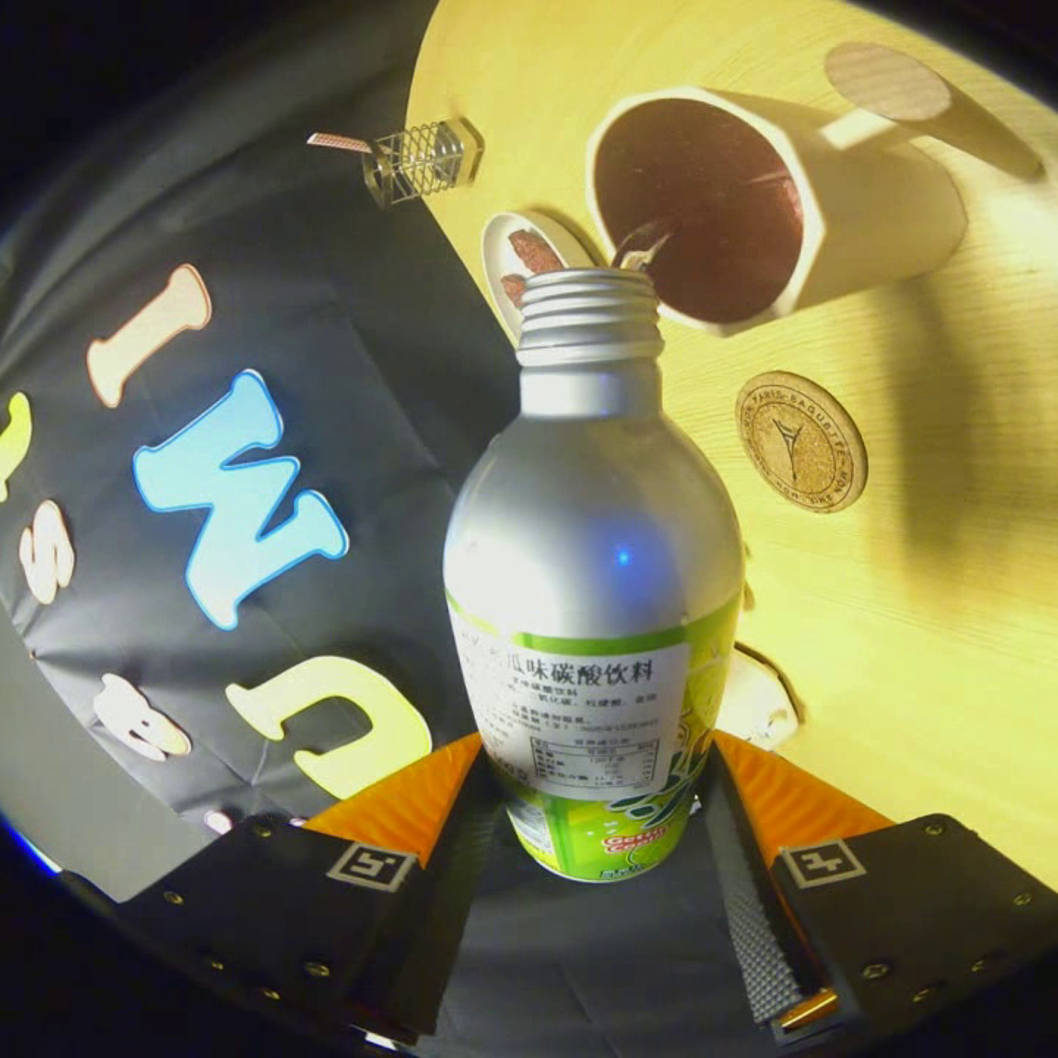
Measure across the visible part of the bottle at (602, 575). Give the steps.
True size ≈ 5.7 cm
Edges: (444, 575), (744, 575)
Size in pixels = 744 - 444 = 300 px
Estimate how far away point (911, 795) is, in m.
0.41
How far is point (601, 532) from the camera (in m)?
0.08
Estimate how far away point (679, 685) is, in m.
0.09
